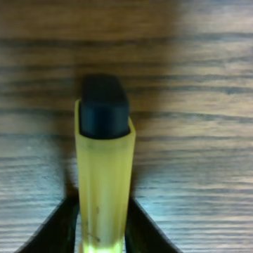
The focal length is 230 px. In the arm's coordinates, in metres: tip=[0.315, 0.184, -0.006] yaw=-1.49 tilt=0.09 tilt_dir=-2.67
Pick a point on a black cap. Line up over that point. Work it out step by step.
Black cap: at (104, 106)
Where the gripper would land: (101, 205)
Gap right in the image ≈ 0.000 m
Gap up in the image ≈ 0.053 m
Image right, in the arm's axes = (cos(yaw), sin(yaw)) = (cos(-1.49), sin(-1.49)) = (0.081, -0.997)
Image up, in the arm's axes = (-sin(yaw), cos(yaw)) = (0.997, 0.081)
Move = gap right × image right + gap up × image up = 0.000 × (0.081, -0.997) + 0.053 × (0.997, 0.081) = (0.053, 0.004) m
Target = tip + move = (0.315, 0.184) + (0.053, 0.004) = (0.368, 0.188) m
Length of the move = √(0.053² + 0.004²) = 0.053 m
Lined up before the move (within 0.02 m)? 0.053 ≥ 0.02, so no
